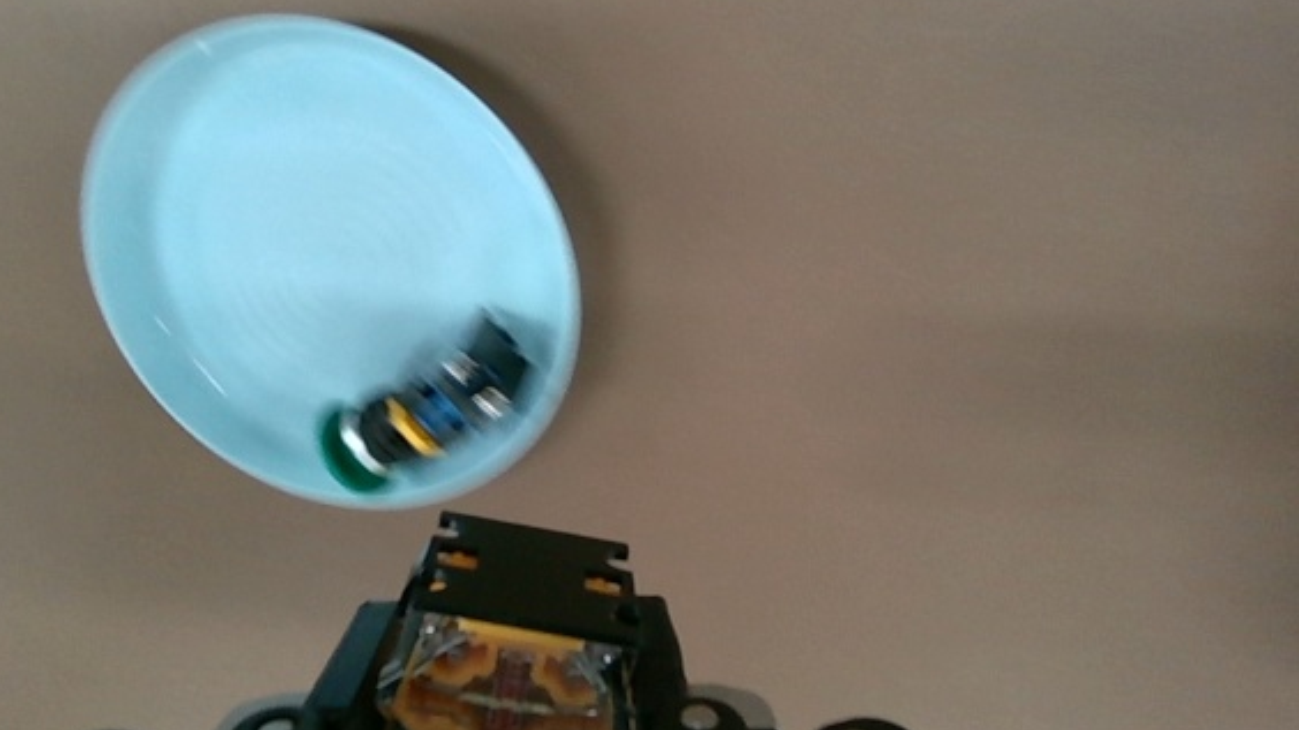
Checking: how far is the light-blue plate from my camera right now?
Maybe 32.9 centimeters.

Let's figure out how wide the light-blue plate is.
It measures about 18.8 centimeters.

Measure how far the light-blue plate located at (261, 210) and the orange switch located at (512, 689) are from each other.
approx 24.7 centimeters

